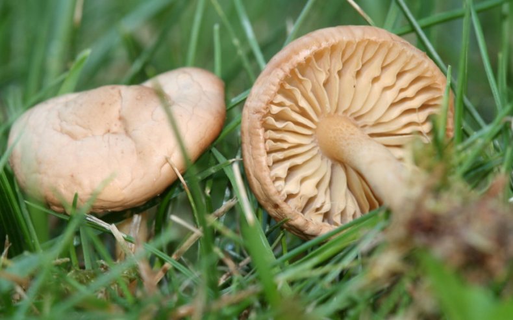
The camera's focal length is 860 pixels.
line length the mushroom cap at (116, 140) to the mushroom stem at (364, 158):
1.8 in
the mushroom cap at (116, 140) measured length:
1.6 in
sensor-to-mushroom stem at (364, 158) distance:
6.0 in
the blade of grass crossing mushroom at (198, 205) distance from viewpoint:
5.1 in
